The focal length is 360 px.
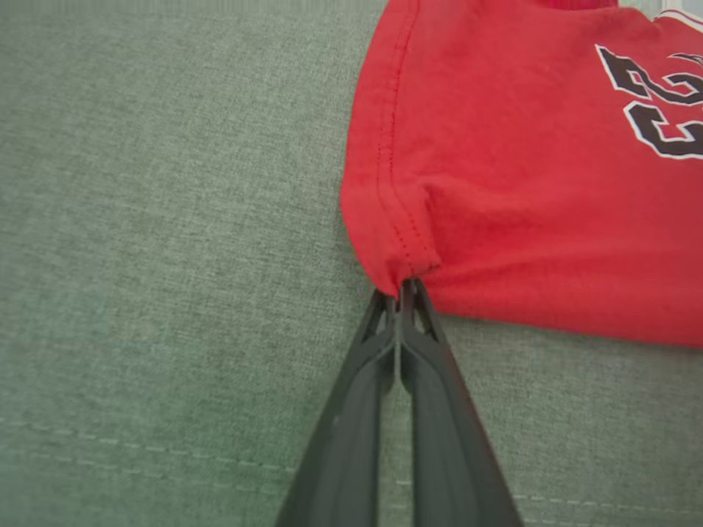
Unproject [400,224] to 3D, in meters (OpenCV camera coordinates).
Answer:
(0.016, -0.013, 0.116)

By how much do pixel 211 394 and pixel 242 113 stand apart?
0.330ft

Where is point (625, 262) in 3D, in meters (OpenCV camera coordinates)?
(0.108, -0.001, 0.128)

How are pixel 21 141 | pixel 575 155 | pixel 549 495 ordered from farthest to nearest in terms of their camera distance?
pixel 575 155
pixel 21 141
pixel 549 495

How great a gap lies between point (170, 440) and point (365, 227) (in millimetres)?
81

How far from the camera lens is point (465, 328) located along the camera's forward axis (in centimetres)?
11.3

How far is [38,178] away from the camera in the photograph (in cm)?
11.8

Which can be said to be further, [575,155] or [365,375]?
[575,155]

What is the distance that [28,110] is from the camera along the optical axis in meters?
0.130

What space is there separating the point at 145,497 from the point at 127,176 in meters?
0.095

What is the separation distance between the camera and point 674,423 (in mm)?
104

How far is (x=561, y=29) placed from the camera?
0.654 feet

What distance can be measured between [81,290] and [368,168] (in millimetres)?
96

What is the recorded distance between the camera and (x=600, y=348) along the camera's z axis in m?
0.114

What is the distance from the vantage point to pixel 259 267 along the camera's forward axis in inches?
4.44

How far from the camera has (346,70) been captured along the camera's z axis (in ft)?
0.524

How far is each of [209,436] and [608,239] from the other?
0.511ft

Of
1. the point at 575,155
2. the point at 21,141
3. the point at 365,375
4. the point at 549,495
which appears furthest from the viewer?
the point at 575,155

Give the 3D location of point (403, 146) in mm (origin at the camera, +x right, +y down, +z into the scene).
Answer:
(21, -47, 143)

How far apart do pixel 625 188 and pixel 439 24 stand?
0.404 ft

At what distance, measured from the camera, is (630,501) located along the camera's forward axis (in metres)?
0.094

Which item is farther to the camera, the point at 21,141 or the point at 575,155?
the point at 575,155

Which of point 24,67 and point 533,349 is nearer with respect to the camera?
point 533,349
